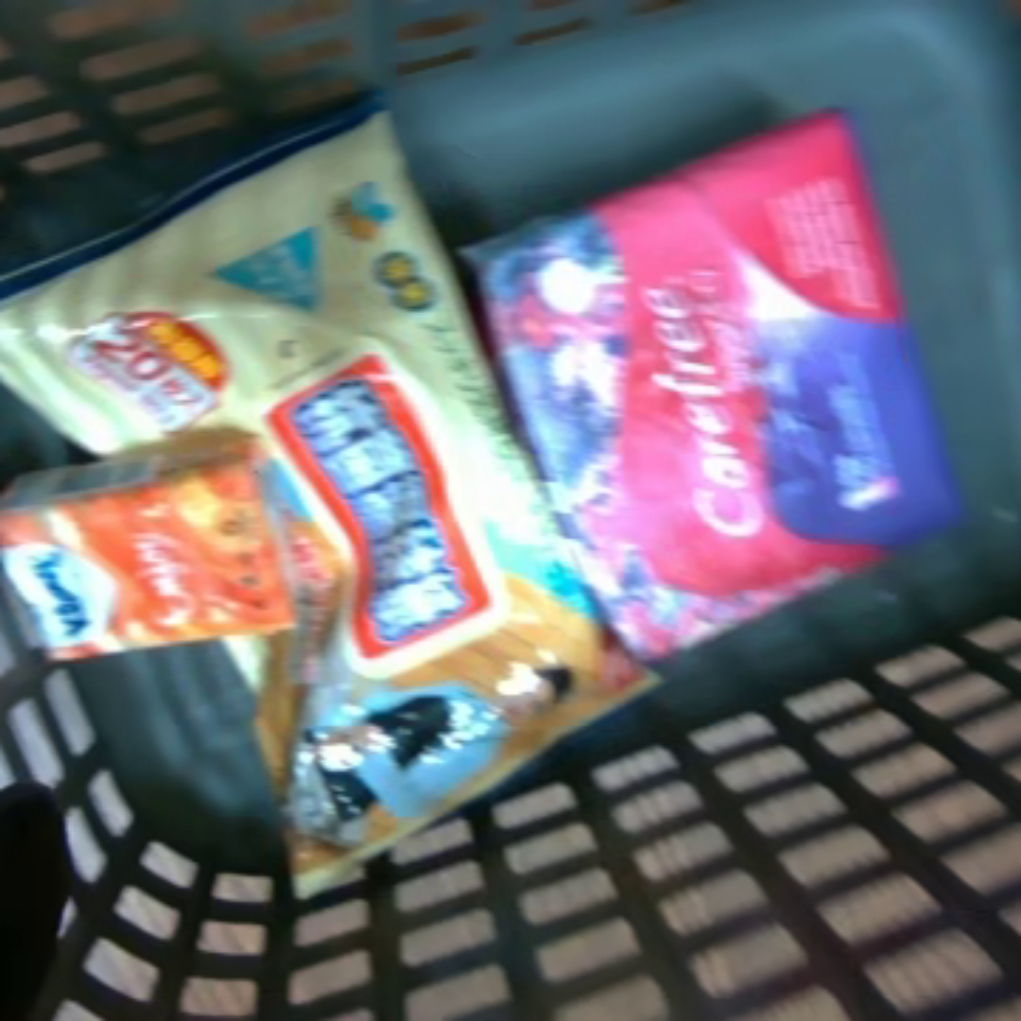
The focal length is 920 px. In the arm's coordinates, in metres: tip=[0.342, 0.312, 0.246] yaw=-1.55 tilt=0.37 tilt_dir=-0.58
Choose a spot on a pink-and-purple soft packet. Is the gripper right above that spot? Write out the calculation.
Pink-and-purple soft packet: pixel (718, 398)
Going straight down, the gripper lands at: (404, 537)
Gap right in the picture: about 0.089 m
Gap up in the picture: about 0.040 m
Picture right, in the arm's axes = (cos(yaw), sin(yaw)) = (cos(-1.55), sin(-1.55)) = (0.021, -1.000)
Picture up, in the arm's axes = (-sin(yaw), cos(yaw)) = (1.000, 0.021)
Move = gap right * picture right + gap up * picture up = 0.089 * (0.021, -1.000) + 0.040 * (1.000, 0.021) = (0.042, -0.088) m
New position = tip + move = (0.342, 0.312) + (0.042, -0.088) = (0.384, 0.224) m
Distance to move = sqrt(0.042^2 + (-0.088)^2) = 0.098 m
Lined up (within 0.02 m)? 0.098 >= 0.02, so no
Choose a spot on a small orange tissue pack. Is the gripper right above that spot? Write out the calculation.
Small orange tissue pack: pixel (140, 551)
Going straight down, the gripper lands at: (404, 537)
Gap right in the picture: about -0.073 m
Gap up in the picture: about -0.003 m
Picture right, in the arm's axes = (cos(yaw), sin(yaw)) = (cos(-1.55), sin(-1.55)) = (0.021, -1.000)
Picture up, in the arm's axes = (-sin(yaw), cos(yaw)) = (1.000, 0.021)
Move = gap right * picture right + gap up * picture up = -0.073 * (0.021, -1.000) + (-0.003) * (1.000, 0.021) = (-0.005, 0.073) m
New position = tip + move = (0.342, 0.312) + (-0.005, 0.073) = (0.337, 0.385) m
Distance to move = sqrt((-0.005)^2 + 0.073^2) = 0.073 m
Lined up (within 0.02 m)? 0.073 >= 0.02, so no
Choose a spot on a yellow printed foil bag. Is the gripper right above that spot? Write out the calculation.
Yellow printed foil bag: pixel (259, 316)
Going straight down, the gripper lands at: (404, 537)
Gap right in the picture: about -0.038 m
Gap up in the picture: about 0.062 m
Picture right, in the arm's axes = (cos(yaw), sin(yaw)) = (cos(-1.55), sin(-1.55)) = (0.021, -1.000)
Picture up, in the arm's axes = (-sin(yaw), cos(yaw)) = (1.000, 0.021)
Move = gap right * picture right + gap up * picture up = -0.038 * (0.021, -1.000) + 0.062 * (1.000, 0.021) = (0.061, 0.039) m
New position = tip + move = (0.342, 0.312) + (0.061, 0.039) = (0.403, 0.351) m
Distance to move = sqrt(0.061^2 + 0.039^2) = 0.072 m
Lined up (within 0.02 m)? 0.072 >= 0.02, so no
